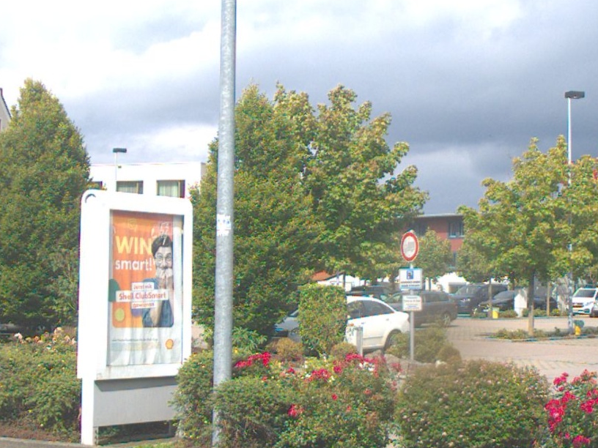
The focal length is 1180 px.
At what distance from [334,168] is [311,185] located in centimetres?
125

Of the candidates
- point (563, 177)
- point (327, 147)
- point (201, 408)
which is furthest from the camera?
point (563, 177)

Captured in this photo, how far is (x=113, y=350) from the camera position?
42.8ft

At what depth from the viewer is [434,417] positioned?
1023 cm

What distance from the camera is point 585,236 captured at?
128 feet

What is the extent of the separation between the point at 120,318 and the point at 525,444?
16.1 ft

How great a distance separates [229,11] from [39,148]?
21.7 metres

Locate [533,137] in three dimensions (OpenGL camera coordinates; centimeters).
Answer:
(765, 267, -3878)

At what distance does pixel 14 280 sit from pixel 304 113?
8885 millimetres

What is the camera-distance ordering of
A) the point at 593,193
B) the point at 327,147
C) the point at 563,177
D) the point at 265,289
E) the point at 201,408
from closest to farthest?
1. the point at 201,408
2. the point at 265,289
3. the point at 327,147
4. the point at 563,177
5. the point at 593,193

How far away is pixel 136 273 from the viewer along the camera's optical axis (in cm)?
1334

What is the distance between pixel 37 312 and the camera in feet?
106

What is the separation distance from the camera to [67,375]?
13.8 meters

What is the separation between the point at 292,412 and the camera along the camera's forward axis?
1166 centimetres

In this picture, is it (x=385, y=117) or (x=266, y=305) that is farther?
(x=385, y=117)

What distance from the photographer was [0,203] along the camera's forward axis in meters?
33.0

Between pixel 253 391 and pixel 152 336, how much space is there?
2.41 m

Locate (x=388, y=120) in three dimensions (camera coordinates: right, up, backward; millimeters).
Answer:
(2401, 2621, -31747)

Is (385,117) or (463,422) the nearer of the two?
(463,422)

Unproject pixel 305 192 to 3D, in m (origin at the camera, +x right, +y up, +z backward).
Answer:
(0.15, 0.74, -29.82)

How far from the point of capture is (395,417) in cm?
1115

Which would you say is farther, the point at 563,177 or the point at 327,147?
the point at 563,177

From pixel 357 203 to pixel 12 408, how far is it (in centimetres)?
1790
